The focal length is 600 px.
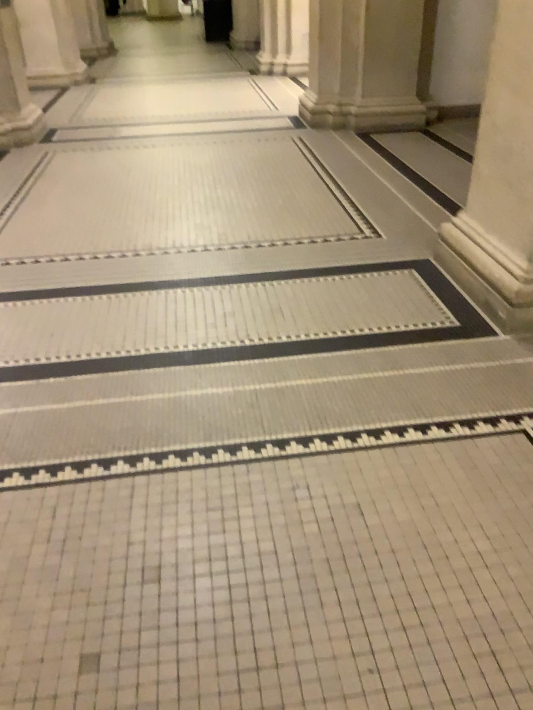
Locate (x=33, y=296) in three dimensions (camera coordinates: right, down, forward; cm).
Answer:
(-114, -25, 294)

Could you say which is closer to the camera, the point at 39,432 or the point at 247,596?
the point at 247,596

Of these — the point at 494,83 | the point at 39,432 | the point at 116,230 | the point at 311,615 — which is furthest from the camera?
the point at 116,230

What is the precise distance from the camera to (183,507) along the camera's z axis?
1719 millimetres

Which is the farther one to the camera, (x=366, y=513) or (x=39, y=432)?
(x=39, y=432)

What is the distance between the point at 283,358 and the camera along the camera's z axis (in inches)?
94.2

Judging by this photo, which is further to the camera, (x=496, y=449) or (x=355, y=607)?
(x=496, y=449)

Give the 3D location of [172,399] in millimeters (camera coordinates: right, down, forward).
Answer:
(-341, 191, 2182)

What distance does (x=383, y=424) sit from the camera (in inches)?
79.1

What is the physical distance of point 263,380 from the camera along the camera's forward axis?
2.27 meters

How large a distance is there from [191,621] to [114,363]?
48.4 inches

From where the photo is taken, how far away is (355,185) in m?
4.37

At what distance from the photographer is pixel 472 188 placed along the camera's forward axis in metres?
2.79

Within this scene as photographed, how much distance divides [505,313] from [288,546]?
147cm

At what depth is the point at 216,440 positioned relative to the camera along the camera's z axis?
6.47 ft

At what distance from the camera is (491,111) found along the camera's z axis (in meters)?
2.60

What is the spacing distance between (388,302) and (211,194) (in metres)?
2.00

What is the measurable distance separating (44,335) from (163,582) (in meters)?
1.46

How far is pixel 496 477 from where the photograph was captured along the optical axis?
5.89 ft

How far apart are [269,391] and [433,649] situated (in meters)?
1.07

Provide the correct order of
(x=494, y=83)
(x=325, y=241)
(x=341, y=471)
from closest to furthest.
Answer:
(x=341, y=471) < (x=494, y=83) < (x=325, y=241)

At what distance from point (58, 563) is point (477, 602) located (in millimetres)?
1063

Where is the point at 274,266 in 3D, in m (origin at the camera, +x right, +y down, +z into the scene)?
(0.05, -0.43, 3.17)
